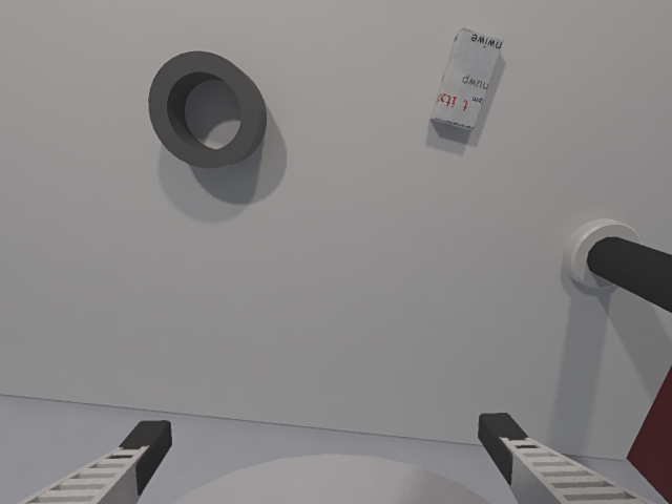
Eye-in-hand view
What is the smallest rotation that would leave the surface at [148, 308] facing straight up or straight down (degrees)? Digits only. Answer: 0
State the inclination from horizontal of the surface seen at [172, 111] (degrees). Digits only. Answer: 89
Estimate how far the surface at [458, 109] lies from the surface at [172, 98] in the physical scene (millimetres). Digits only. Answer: 309
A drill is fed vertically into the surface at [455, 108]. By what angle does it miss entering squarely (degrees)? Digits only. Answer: 0
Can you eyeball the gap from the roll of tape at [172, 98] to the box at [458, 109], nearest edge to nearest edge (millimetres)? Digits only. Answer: 191
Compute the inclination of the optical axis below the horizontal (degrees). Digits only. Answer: 73
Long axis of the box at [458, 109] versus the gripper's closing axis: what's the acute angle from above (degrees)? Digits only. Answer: 76
